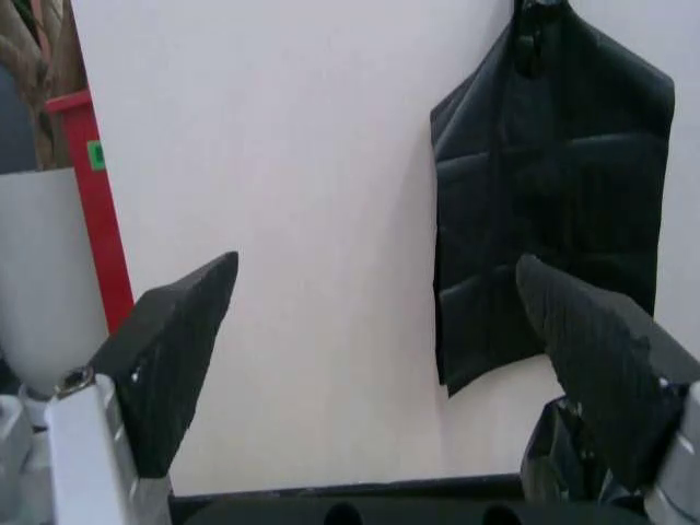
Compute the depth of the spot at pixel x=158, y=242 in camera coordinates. around 0.530 meters
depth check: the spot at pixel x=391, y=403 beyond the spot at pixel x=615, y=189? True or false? true
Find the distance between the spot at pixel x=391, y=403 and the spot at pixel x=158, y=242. around 0.405 meters
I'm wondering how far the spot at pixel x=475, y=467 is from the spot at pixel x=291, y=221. around 0.429 meters
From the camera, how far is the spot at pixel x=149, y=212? around 0.522 meters
